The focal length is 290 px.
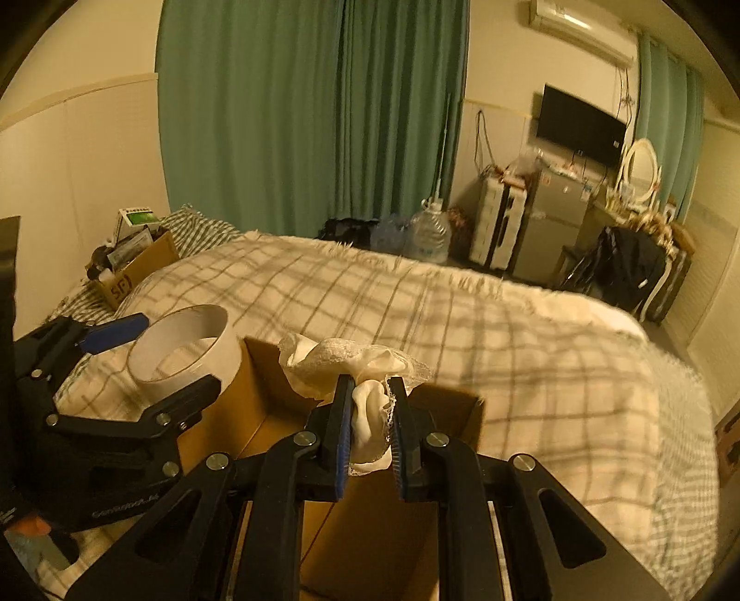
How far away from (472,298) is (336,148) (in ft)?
6.70

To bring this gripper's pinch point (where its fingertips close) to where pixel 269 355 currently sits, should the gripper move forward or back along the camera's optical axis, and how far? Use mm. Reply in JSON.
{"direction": "forward", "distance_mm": 122}

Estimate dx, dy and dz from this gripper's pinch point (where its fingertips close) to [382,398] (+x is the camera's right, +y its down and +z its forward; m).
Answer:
(0.004, -0.004, -0.027)

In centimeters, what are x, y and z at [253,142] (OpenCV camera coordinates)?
(-55.5, -80.1, 110.7)

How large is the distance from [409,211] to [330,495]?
2.34 meters

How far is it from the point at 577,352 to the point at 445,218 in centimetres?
146.8

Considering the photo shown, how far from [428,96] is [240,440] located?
7.525 feet

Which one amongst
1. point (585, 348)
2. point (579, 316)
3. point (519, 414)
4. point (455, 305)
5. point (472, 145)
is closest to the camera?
point (519, 414)

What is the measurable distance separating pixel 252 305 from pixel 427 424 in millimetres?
355

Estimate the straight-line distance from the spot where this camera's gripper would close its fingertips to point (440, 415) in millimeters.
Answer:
112

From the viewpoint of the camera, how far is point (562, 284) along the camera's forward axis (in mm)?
1139

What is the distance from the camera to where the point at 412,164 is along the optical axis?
200.3cm

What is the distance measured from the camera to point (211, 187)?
3.147 ft

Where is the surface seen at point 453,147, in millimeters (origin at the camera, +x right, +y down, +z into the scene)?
(619, -1209, 1806)

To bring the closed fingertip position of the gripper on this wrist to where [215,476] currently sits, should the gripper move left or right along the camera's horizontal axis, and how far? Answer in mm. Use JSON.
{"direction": "left", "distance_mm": 39}

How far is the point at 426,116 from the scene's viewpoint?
1756mm

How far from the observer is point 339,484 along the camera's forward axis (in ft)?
0.21

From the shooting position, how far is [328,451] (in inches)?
2.75

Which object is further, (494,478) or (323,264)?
(323,264)

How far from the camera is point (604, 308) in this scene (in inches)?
22.11

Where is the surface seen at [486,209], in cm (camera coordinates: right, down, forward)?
(73.1, -63.2, 160.5)

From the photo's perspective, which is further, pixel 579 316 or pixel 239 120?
pixel 239 120

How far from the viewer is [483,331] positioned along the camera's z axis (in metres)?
0.37

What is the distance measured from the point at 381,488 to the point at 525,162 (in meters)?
2.15

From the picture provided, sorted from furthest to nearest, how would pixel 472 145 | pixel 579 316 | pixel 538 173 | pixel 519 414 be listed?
pixel 472 145
pixel 538 173
pixel 579 316
pixel 519 414

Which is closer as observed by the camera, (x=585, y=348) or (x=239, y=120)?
(x=585, y=348)

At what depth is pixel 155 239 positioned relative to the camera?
1.576 ft
